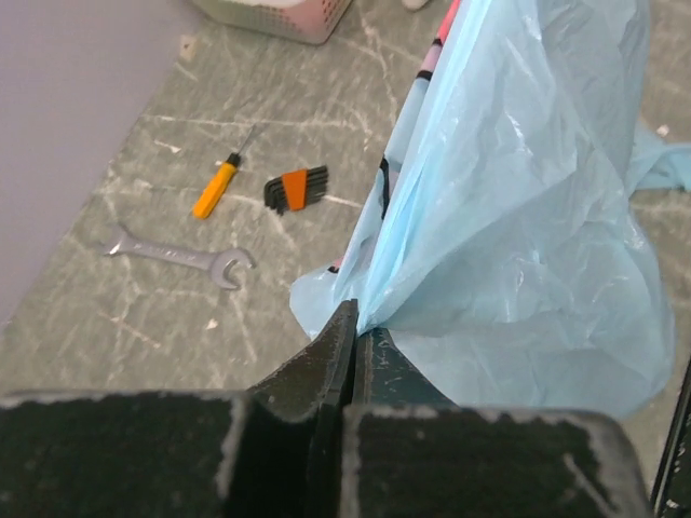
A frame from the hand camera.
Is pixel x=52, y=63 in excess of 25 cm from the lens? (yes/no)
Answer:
yes
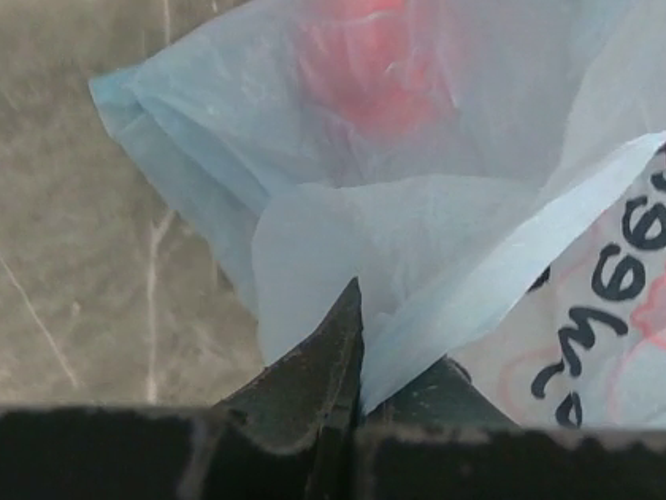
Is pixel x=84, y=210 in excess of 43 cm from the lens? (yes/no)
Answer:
no
